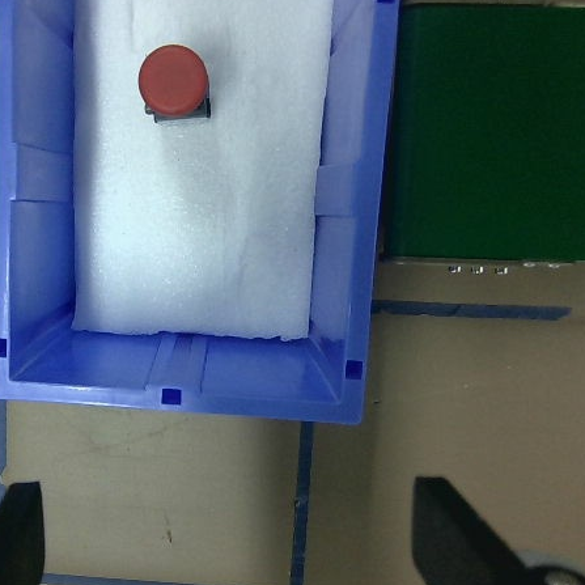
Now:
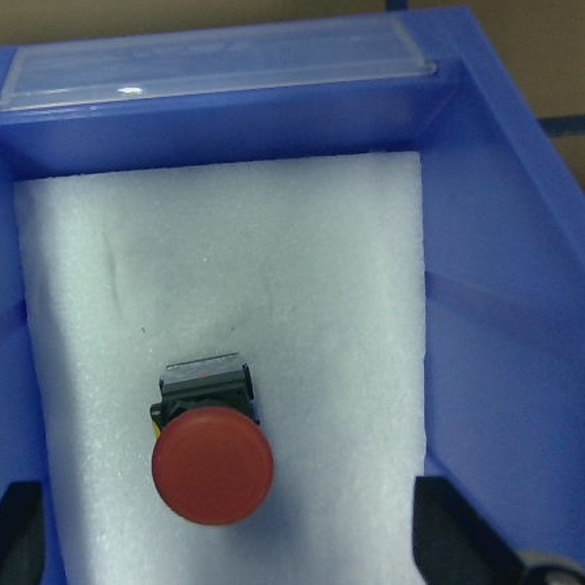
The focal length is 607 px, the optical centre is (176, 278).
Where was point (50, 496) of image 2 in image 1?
[71, 161]
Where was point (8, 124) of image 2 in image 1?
out of view
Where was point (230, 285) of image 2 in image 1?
[205, 34]
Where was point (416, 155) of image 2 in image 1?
out of view
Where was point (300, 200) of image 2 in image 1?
out of view
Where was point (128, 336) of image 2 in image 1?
[136, 60]
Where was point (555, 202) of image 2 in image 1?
out of view
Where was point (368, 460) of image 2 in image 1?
[280, 164]
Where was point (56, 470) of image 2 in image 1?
[77, 146]
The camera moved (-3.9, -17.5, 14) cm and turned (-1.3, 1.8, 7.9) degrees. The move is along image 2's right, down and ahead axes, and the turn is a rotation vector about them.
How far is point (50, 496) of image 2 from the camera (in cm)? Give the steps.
In image 1: (71, 161)
Lens distortion: small
With the camera's turn undone = (71, 161) rotated by (1.3, -1.8, -7.9) degrees = (35, 163)
Parallax in y = 163 − 496 = -333 px
Pixels from centre = 163 − 278 = -115 px
Depth = (focal length × move down − pixels from centre × move ahead) / parallax = (607 × (-17.5) − (-115) × 14) / (-333) = (-10622.5 − (-1610)) / (-333) = -9012.5 / (-333) = 27.1 cm
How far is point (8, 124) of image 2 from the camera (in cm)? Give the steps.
In image 1: out of view, so can't triangulate
Depth by eye ≈ 21.9 cm
